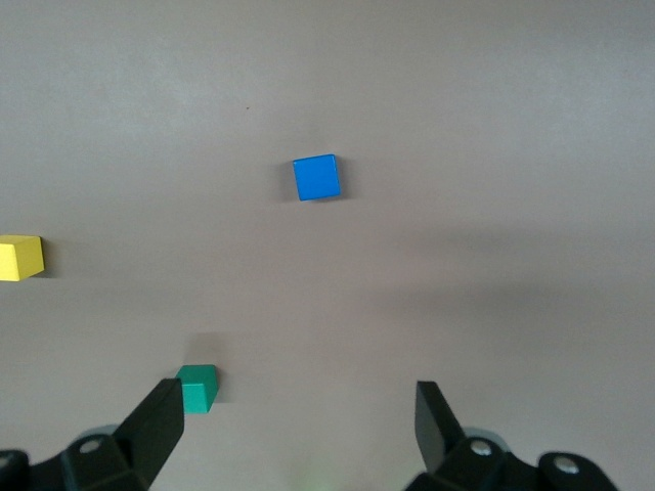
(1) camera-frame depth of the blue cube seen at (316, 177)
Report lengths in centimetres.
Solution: 47.3cm.
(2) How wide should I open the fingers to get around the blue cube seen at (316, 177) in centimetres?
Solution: 5.5cm.
